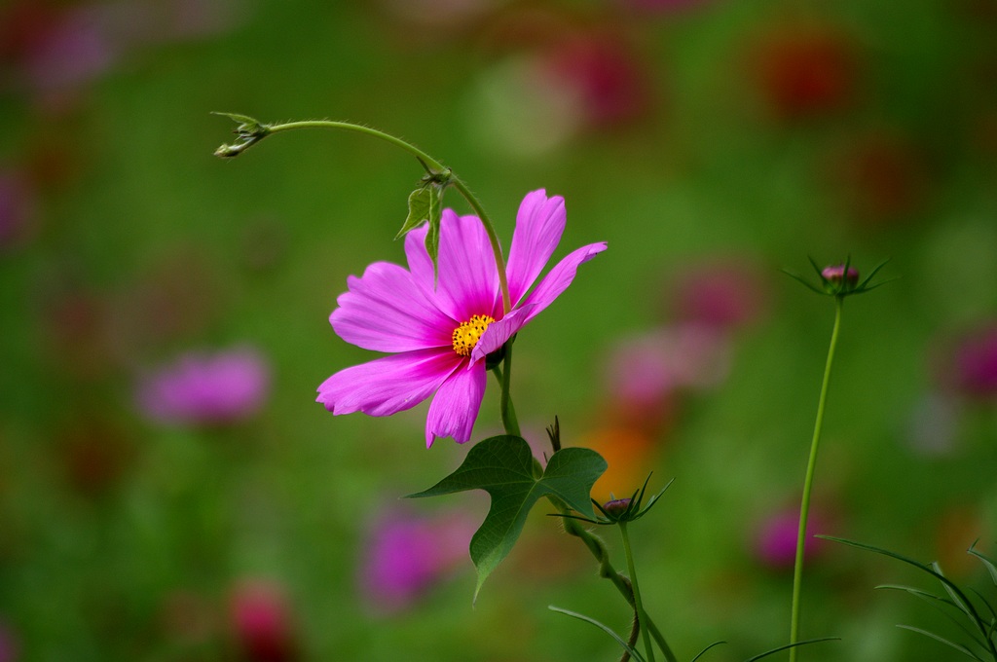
Between the flower petal at (388, 382) and the red blurred flower at (804, 70), what's closest to the camera?
Options: the red blurred flower | the flower petal
Answer:
the flower petal
Answer this for the image: the green leaf at (516, 491) closer to the camera than the spot at pixel (917, 476)?
Options: No | Yes
Answer:
Yes
How much distance separates the camera from the spot at pixel (437, 534)?
Options: 72 centimeters | 118 centimeters
Answer:
72 centimeters
closest to cam between the spot at pixel (311, 507) and the spot at pixel (930, 124)?
Options: the spot at pixel (311, 507) | the spot at pixel (930, 124)
Answer:
the spot at pixel (311, 507)
Distance between the green leaf at (516, 491) and the flower petal at (388, 382) please
Roughly is fine.
Answer:
4 centimeters
Estimate the real-world distance between the spot at pixel (437, 534) and the red blurred flower at (804, 70).
Options: 35 centimeters | 22 centimeters
Answer:
35 centimeters
Distance between the spot at pixel (311, 507) and the spot at pixel (930, 124) please
Options: 80 centimeters | 27 centimeters | 47 centimeters
Answer:
47 centimeters
